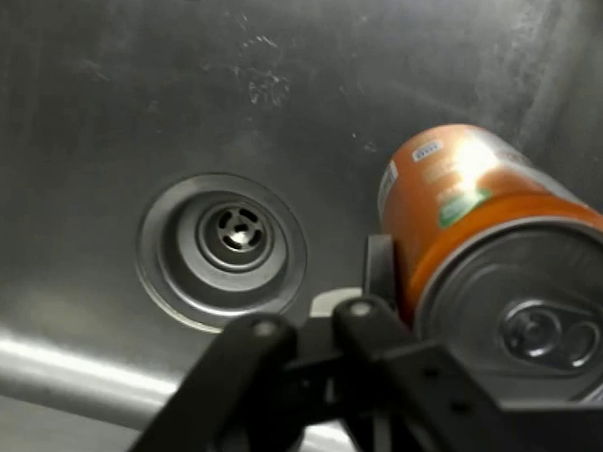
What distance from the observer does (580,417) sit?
91 mm

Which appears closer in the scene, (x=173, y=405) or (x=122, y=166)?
(x=173, y=405)

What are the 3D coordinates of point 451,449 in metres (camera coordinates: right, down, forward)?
(0.019, 0.029, 0.078)

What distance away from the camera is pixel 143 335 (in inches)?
17.25

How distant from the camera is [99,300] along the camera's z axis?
17.14 inches

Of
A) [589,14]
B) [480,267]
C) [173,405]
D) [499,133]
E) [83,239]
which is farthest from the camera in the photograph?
[83,239]

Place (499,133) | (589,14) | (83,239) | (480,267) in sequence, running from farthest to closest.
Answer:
(83,239), (499,133), (589,14), (480,267)

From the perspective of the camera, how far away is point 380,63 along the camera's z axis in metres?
0.356

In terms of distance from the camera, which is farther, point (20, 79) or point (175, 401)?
point (20, 79)

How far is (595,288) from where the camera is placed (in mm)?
131

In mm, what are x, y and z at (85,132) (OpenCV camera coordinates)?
(-130, -57, 395)

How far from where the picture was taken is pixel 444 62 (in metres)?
0.349

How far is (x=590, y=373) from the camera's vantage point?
0.136 metres

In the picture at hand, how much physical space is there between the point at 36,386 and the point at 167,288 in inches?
4.14

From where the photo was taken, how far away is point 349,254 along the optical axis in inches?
15.92

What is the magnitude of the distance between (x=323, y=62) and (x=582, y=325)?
0.862ft

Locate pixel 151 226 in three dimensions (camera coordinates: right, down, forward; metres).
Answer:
(-0.096, 0.000, 0.417)

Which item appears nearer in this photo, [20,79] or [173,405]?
[173,405]

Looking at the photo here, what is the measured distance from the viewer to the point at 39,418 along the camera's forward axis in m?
0.424

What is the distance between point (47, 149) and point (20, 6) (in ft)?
0.275

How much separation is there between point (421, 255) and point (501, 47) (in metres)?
0.247

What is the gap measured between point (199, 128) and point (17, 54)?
10.8 cm

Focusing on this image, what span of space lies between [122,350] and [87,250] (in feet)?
0.242
